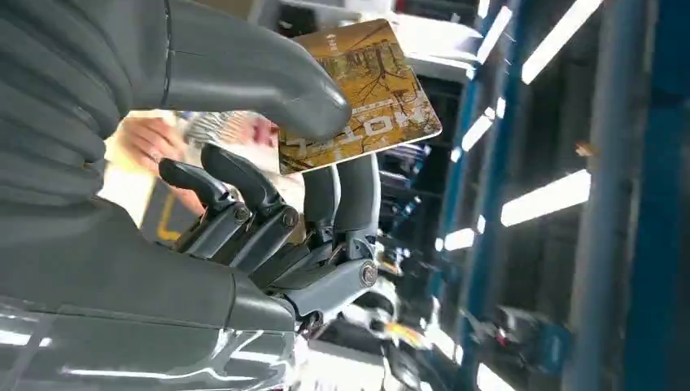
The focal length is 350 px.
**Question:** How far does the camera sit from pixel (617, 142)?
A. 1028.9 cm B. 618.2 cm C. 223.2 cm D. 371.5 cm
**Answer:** C. 223.2 cm

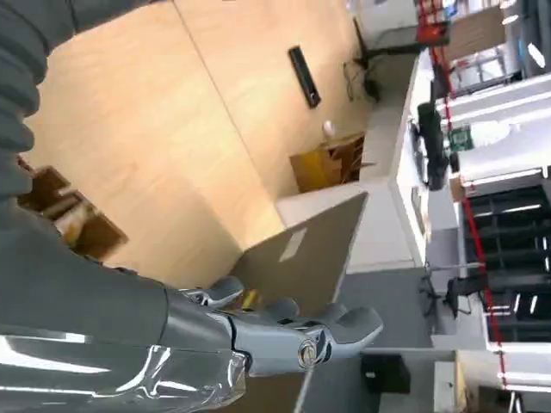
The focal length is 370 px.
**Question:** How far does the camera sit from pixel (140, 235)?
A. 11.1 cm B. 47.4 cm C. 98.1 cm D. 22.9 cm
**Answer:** B. 47.4 cm

